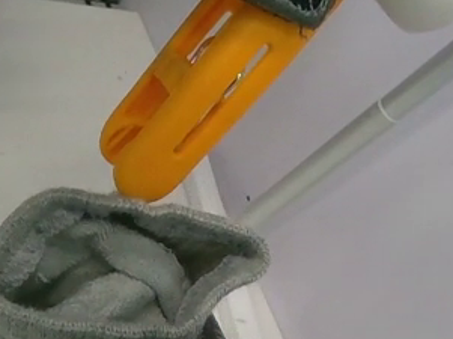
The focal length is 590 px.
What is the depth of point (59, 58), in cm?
64.2
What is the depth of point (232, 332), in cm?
58.9
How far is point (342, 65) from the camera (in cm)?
54.3
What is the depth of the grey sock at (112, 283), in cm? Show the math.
Physical size ≈ 4.3 cm
Opposite edges: (2, 225), (200, 330)
Size in the image = √((200 - 2)² + (330 - 225)²) = 224 px
Distance = focal length × physical size / size in the image = 590 × 4.3 / 224 = 11.3 cm
